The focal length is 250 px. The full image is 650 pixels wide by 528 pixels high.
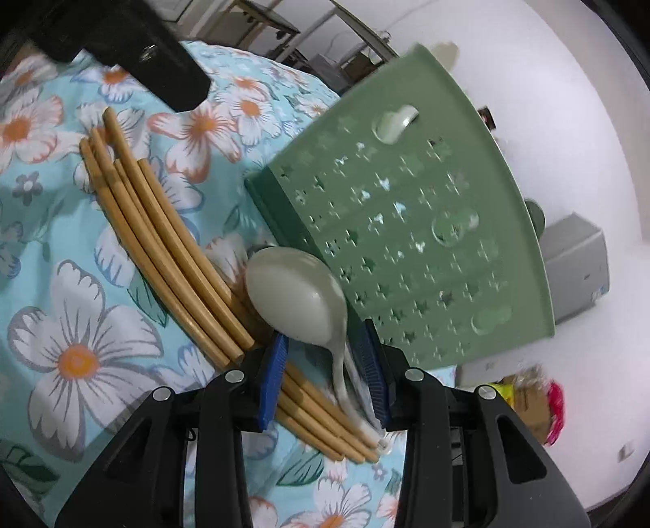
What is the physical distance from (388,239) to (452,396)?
87 millimetres

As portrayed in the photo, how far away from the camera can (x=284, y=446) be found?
102 mm

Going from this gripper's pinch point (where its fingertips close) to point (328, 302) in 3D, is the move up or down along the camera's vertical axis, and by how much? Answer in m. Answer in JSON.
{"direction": "up", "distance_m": 0.021}

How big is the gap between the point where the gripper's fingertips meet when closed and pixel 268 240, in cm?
6.4

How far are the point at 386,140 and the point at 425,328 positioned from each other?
110 mm

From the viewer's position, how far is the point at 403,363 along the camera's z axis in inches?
3.35

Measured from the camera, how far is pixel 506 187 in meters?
0.091

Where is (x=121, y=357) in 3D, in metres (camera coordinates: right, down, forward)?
(-0.074, 0.033, 0.066)

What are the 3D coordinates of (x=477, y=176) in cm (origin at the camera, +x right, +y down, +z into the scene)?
(7.5, -4.4, 9.7)

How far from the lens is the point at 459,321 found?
5.05 inches

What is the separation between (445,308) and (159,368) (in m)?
0.145

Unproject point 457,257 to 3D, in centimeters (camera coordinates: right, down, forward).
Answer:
(7.1, -0.6, 11.7)

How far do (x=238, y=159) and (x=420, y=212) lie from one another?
0.371 ft

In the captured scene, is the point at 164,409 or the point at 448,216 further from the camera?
the point at 448,216

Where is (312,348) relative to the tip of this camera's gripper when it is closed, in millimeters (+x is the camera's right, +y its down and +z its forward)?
(-6, 9, 11)

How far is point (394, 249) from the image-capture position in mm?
133

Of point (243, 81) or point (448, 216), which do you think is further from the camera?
point (243, 81)

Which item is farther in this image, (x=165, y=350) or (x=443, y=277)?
(x=443, y=277)

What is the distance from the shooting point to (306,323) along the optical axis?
108 mm

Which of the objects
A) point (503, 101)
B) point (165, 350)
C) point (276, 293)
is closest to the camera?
point (165, 350)

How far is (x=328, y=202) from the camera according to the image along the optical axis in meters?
0.141

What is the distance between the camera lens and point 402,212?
0.123 m

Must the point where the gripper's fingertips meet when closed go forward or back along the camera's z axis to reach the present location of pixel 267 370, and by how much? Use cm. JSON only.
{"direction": "back", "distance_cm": 4.8}

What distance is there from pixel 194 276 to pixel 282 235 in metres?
0.068

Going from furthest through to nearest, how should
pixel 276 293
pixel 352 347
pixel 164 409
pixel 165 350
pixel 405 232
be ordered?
pixel 352 347 → pixel 405 232 → pixel 276 293 → pixel 165 350 → pixel 164 409

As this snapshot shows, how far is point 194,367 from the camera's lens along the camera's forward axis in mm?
87

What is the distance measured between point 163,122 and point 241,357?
0.137 metres
